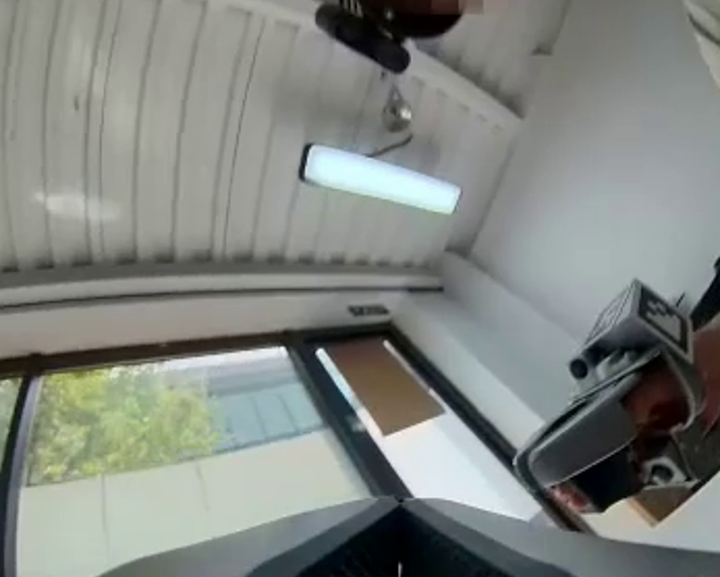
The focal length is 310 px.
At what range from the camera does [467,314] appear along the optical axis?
256.3cm

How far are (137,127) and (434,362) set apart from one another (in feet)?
7.865

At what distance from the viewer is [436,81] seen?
6.570 ft

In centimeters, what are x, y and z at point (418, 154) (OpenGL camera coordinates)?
(43.2, 103.9, -234.4)

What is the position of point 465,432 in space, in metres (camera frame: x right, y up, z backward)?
(0.657, -0.892, -1.755)

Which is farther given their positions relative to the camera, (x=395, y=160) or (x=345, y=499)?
(x=395, y=160)

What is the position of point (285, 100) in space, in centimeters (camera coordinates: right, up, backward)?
(-45.3, 113.1, -177.5)

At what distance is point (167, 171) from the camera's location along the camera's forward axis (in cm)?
165.8

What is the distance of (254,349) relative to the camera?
2069 mm

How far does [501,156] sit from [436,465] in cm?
266.7

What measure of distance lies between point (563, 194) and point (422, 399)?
6.323ft

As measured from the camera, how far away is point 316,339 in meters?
2.299

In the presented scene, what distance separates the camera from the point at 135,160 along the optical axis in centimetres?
154.9

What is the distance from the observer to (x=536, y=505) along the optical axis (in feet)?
4.343

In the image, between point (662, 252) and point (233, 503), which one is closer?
point (233, 503)

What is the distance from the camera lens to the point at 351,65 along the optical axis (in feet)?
5.978

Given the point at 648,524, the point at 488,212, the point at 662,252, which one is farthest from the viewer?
the point at 488,212

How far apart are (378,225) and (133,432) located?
2.153 m

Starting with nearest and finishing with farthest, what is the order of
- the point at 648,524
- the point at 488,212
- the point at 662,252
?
the point at 648,524, the point at 662,252, the point at 488,212

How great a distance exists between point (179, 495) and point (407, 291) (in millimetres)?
2185

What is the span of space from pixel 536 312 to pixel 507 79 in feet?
6.523

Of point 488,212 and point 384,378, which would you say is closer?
point 384,378

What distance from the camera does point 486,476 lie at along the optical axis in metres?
1.475
